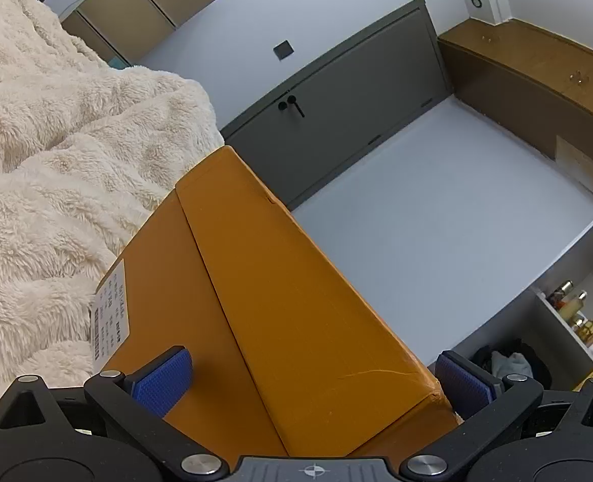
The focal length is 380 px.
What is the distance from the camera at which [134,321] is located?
19.3 cm

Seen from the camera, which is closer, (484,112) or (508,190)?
(508,190)

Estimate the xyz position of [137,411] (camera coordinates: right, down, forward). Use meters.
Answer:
(-0.038, 0.039, 0.077)

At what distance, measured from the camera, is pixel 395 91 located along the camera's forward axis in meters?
2.307

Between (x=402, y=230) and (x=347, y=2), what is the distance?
54.04 inches

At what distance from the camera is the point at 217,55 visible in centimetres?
181.9

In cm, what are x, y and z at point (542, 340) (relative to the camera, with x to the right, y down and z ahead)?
(101.0, 39.5, 128.7)

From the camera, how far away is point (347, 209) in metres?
2.383

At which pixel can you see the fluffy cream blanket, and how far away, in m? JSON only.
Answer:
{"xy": [13, 149], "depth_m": 0.336}

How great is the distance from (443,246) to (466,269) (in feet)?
0.627

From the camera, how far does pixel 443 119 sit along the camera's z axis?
2391 millimetres

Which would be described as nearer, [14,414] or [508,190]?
[14,414]

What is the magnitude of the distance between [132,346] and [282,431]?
10.6 cm

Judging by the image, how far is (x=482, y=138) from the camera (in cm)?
214.7

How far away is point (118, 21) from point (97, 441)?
1601 mm

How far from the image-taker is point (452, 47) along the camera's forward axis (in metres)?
2.058

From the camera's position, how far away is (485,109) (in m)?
2.195

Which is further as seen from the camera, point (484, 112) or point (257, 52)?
point (484, 112)
